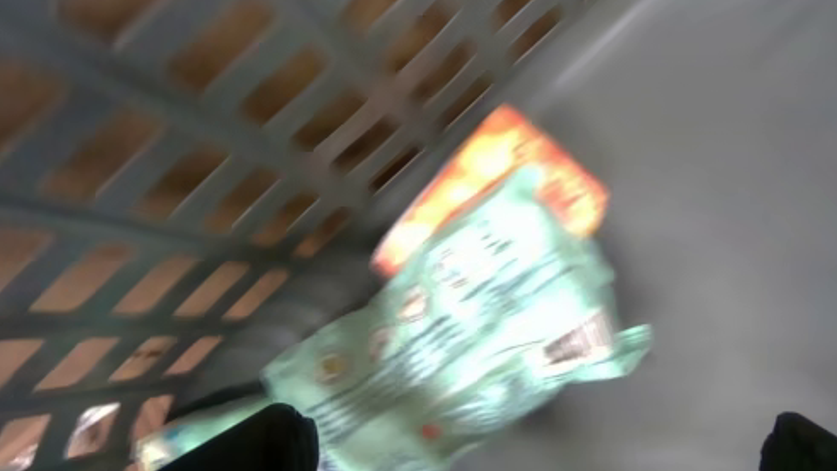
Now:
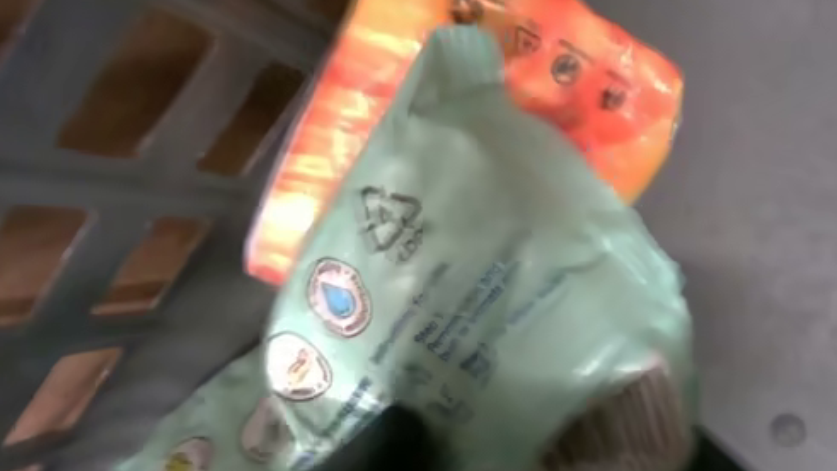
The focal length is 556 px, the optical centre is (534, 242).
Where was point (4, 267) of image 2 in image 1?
[289, 212]
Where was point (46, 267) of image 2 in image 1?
[298, 217]
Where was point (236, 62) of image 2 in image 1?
[403, 138]
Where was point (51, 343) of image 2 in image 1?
[274, 259]
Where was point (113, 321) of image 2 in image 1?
[296, 256]
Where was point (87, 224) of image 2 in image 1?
[320, 200]
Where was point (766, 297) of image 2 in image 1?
[638, 291]
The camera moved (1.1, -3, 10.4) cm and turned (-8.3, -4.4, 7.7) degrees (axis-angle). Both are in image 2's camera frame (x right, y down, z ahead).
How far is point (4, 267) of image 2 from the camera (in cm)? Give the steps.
In image 1: (289, 212)
Lens distortion: small
Corrected for the turn = (289, 212) rotated by (8.3, 4.4, -7.7) degrees = (328, 162)
Parallax in x = 328 - 4 = 324 px
Pixels from centre = 328 - 534 = -206 px
Depth = (focal length * move right - pixels from centre * move ahead) / parallax = (556 * 1.1 - (-206) * 10.4) / 324 = (611.6 - (-2142.4)) / 324 = 2754 / 324 = 8.5 cm
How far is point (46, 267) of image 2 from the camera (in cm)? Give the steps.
In image 1: (298, 217)
Lens distortion: small
Corrected for the turn = (298, 217) rotated by (8.3, 4.4, -7.7) degrees = (338, 166)
Parallax in x = 338 - 46 = 292 px
Pixels from centre = 338 - 534 = -196 px
Depth = (focal length * move right - pixels from centre * move ahead) / parallax = (556 * 1.1 - (-196) * 10.4) / 292 = (611.6 - (-2038.4)) / 292 = 2650 / 292 = 9.1 cm
